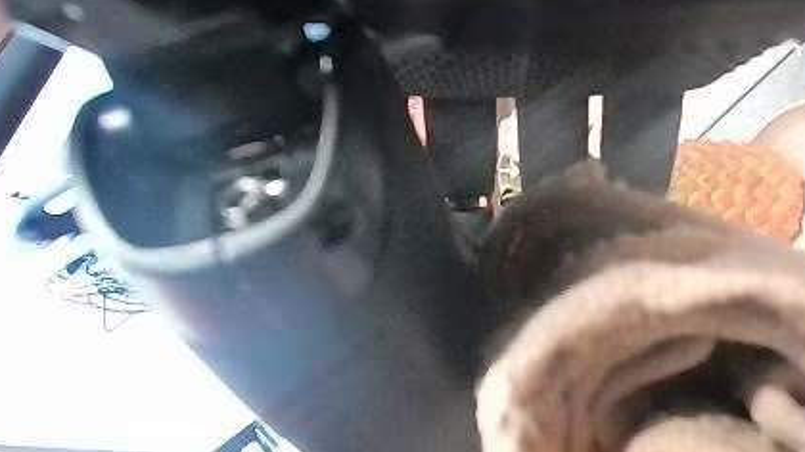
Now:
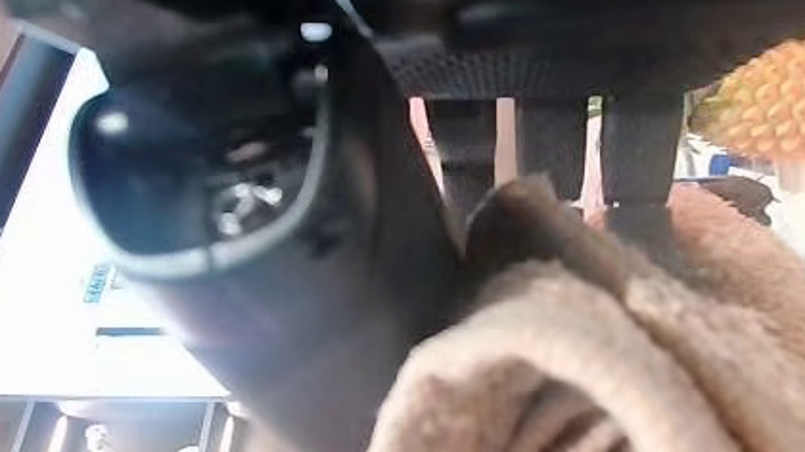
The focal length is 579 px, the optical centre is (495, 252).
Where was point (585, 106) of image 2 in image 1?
on the gripper
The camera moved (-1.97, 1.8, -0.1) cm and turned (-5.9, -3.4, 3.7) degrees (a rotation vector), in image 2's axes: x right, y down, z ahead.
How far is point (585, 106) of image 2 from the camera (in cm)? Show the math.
In image 1: it moves with the camera, so can't triangulate
Estimated depth ≈ 9.8 cm
